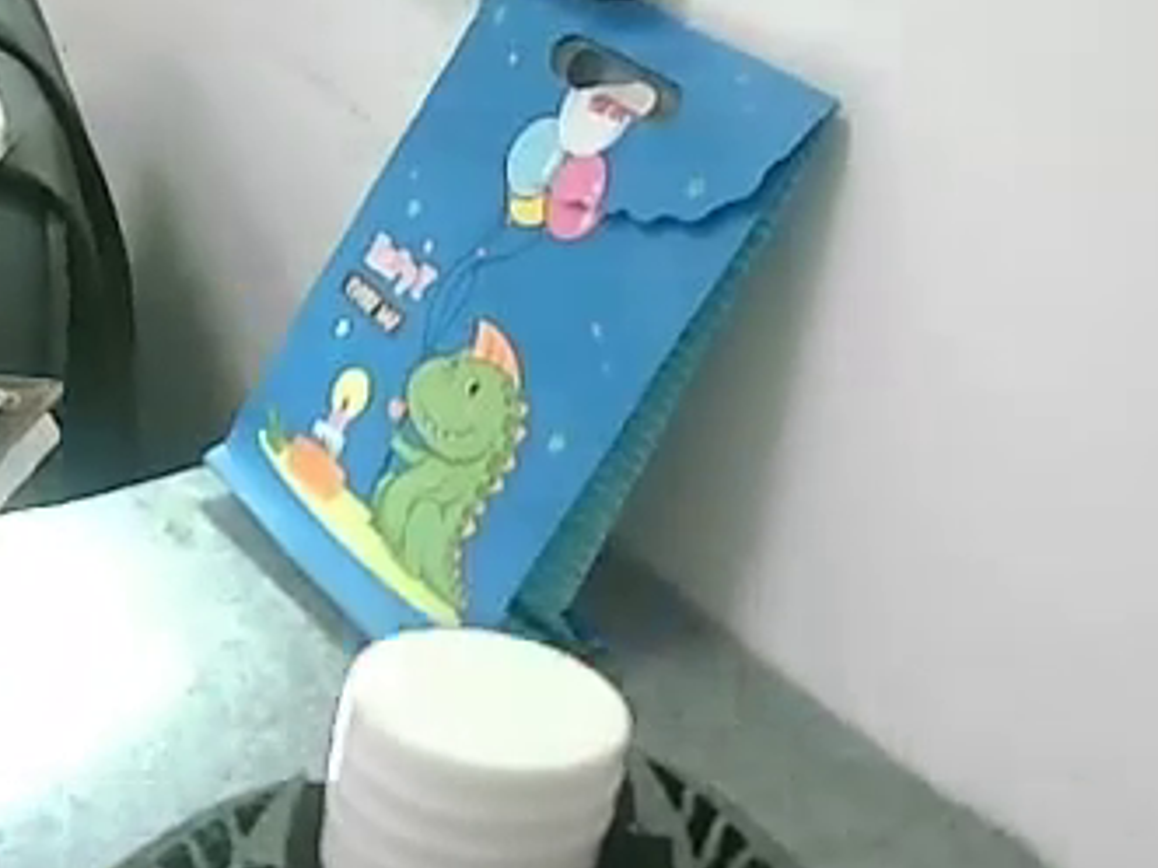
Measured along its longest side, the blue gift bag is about 26.4 centimetres.
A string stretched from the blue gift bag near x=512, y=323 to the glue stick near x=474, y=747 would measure 49.7 centimetres.
